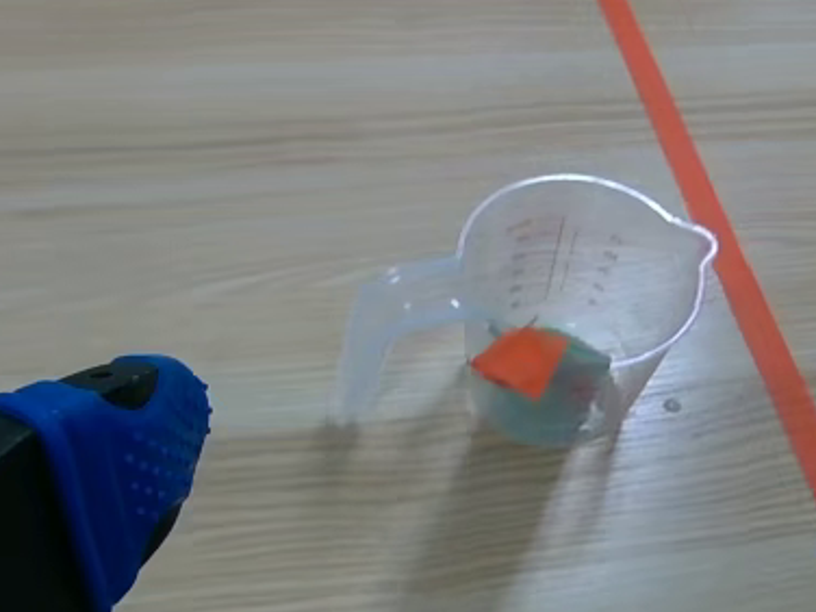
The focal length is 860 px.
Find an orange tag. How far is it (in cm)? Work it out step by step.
Pixel: (521, 361)
Edge pixels: (494, 341), (554, 371)
Span in the image = sqrt((554 - 494)^2 + (371 - 341)^2) = 67 px
Real span: about 2.4 cm
Distance = focal length * real span / span in the image = 860 * 2.4 / 67 = 30.8 cm
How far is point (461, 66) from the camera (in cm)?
51.1
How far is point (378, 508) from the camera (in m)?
0.351
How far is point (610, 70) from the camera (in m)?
0.524
